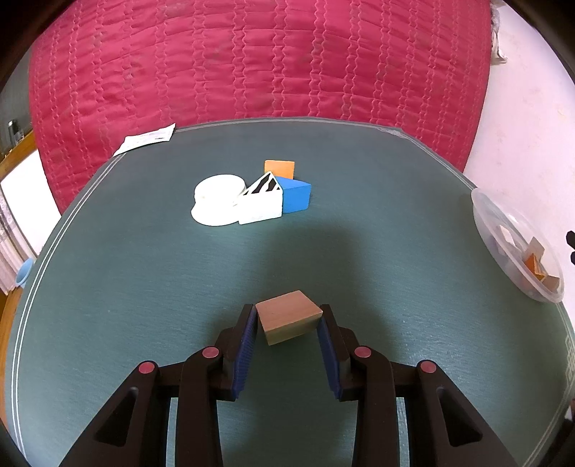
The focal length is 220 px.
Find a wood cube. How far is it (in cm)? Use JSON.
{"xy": [289, 316], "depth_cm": 10.9}
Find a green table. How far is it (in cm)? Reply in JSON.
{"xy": [144, 280], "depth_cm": 15.2}
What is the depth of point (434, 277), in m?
0.169
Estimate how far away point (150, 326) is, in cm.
12.7
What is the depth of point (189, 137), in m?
0.381
